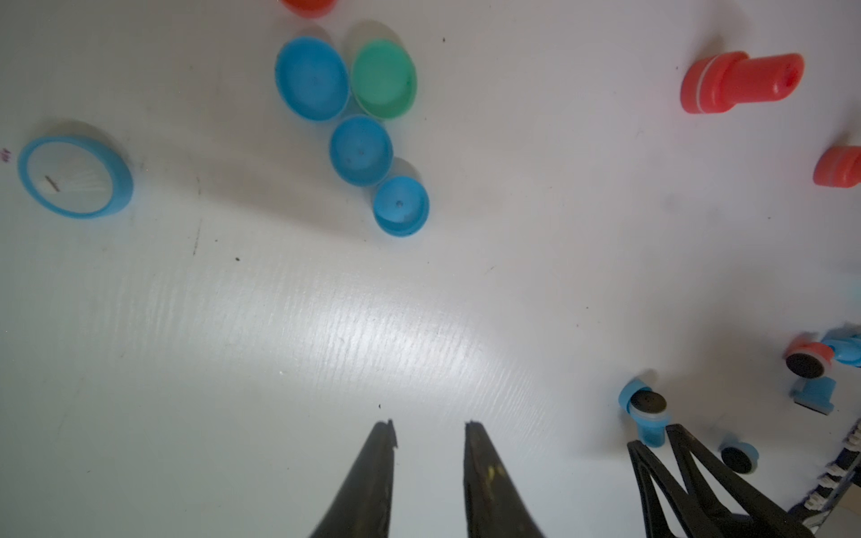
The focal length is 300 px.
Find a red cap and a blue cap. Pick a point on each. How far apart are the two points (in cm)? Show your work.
Red cap: pixel (728, 79), depth ≈ 14.9 cm
Blue cap: pixel (312, 79), depth ≈ 11.5 cm
Offset across the image ≈ 19.4 cm
Depth offset = 14.9 − 11.5 = 3.4 cm
Distance = √(offset across the image² + depth offset²) = √(19.4² + 3.4²) = 19.7 cm
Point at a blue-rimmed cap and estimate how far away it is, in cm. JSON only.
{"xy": [73, 172], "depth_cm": 10.2}
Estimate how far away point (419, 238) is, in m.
0.151
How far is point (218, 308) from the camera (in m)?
0.135
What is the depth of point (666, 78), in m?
0.160
